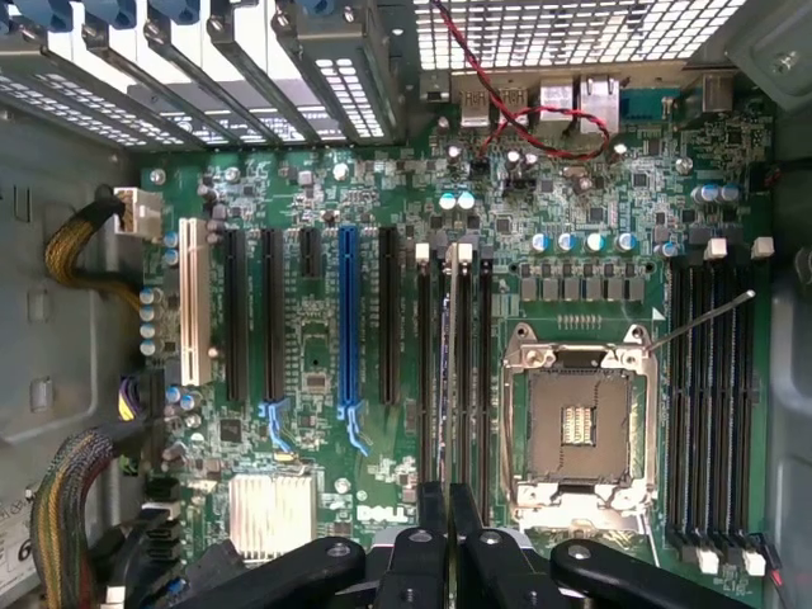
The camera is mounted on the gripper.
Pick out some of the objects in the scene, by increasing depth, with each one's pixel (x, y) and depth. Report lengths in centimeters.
1. multicolored cable bundle: [60, 550], 19.4 cm
2. multicolored cable bundle: [62, 251], 20.2 cm
3. multicolored cable bundle: [128, 404], 23.7 cm
4. black memory slot: [744, 315], 24.0 cm
5. black memory slot: [723, 291], 24.1 cm
6. black memory slot: [700, 344], 24.2 cm
7. black memory slot: [680, 277], 24.2 cm
8. black memory slot: [388, 240], 25.1 cm
9. white PCI slot: [193, 248], 25.3 cm
10. black expansion slot: [310, 239], 25.4 cm
11. blue expansion slot: [349, 399], 25.5 cm
12. black memory slot: [464, 362], 25.5 cm
13. black memory slot: [235, 264], 25.6 cm
14. black memory slot: [425, 385], 25.8 cm
15. black memory slot: [273, 292], 25.9 cm
16. silver heatsink: [270, 515], 26.0 cm
17. green motherboard: [369, 306], 26.1 cm

